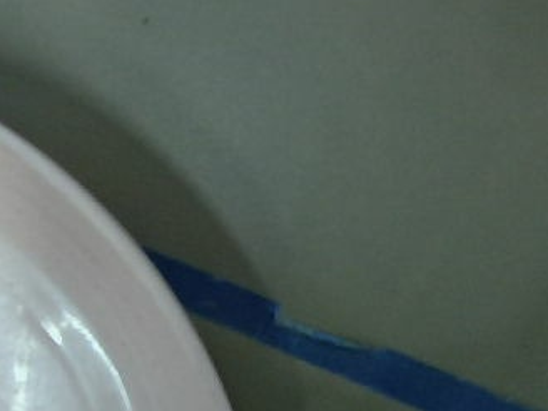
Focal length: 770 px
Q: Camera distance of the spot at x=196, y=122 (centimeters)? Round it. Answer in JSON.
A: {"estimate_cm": 16}
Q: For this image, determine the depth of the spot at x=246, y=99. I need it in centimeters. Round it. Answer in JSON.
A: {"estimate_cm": 15}
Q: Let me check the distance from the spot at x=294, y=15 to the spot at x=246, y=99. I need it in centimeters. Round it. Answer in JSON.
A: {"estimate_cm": 2}
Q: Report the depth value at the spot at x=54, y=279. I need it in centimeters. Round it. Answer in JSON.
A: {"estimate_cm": 16}
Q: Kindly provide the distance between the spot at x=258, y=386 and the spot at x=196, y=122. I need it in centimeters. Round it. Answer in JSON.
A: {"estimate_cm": 6}
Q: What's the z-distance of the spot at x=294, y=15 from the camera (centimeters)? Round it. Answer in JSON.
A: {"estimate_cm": 15}
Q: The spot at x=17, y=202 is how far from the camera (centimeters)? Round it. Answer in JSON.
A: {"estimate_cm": 16}
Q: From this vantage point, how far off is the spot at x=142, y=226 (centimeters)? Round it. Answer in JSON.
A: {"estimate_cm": 16}
